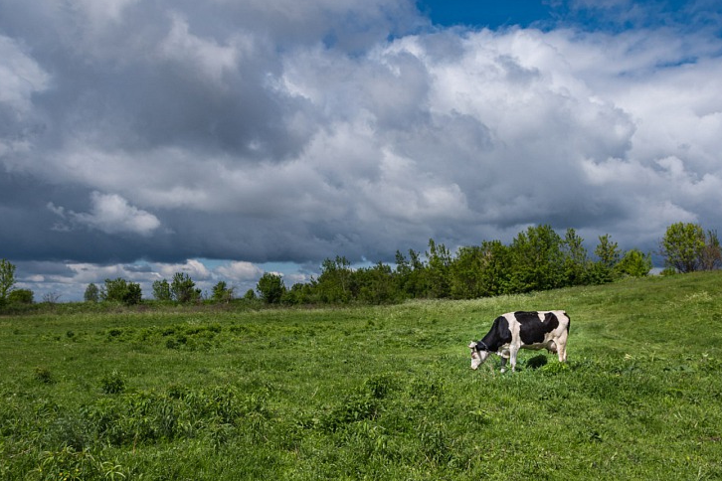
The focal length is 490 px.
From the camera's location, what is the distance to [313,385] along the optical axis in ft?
51.5

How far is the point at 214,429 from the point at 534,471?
245 inches

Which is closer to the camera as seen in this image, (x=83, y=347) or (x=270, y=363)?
(x=270, y=363)

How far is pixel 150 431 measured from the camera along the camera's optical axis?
10.1 m

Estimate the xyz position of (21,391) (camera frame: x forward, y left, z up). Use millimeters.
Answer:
(15353, 10149, -4526)

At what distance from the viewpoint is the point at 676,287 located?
41227 millimetres

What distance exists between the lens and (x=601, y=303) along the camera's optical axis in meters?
40.7

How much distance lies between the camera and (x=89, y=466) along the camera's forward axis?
768 centimetres

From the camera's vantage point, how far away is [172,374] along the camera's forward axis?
1912 cm

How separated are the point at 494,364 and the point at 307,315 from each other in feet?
110

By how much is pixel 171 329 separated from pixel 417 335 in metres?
16.6

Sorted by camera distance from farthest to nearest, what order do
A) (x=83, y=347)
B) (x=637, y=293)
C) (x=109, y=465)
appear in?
(x=637, y=293), (x=83, y=347), (x=109, y=465)

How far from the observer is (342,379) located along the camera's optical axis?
16.7 m

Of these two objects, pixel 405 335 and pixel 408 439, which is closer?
pixel 408 439

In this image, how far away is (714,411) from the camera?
38.4 ft

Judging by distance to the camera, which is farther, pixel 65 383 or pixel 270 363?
pixel 270 363

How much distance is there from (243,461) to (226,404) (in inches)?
114

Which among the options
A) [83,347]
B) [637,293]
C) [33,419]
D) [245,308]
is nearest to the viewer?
[33,419]

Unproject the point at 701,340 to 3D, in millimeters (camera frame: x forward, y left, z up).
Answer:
(24029, -17273, -5088)

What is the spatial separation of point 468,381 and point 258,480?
7.93 metres

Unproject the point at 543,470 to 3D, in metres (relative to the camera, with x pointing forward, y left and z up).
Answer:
(8.40, -3.17, -4.00)

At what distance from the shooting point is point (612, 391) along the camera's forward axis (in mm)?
13156

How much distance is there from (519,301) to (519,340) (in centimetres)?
3781
